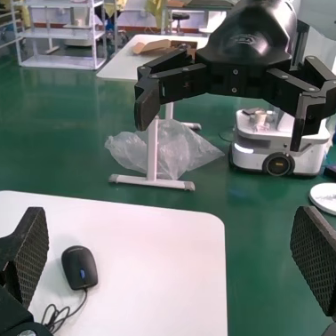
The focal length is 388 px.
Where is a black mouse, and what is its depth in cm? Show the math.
Location: (79, 266)
Endpoints: (64, 272), (95, 264)
Size in pixels = √((95 − 64)² + (272 − 264)²) = 32 px
Actual size ≈ 5.2 cm
Depth = focal length × actual size / size in pixels = 388 × 5.2 / 32 = 63.1 cm
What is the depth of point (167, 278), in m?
0.682
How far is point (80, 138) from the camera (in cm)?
232.3
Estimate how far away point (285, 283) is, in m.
1.282
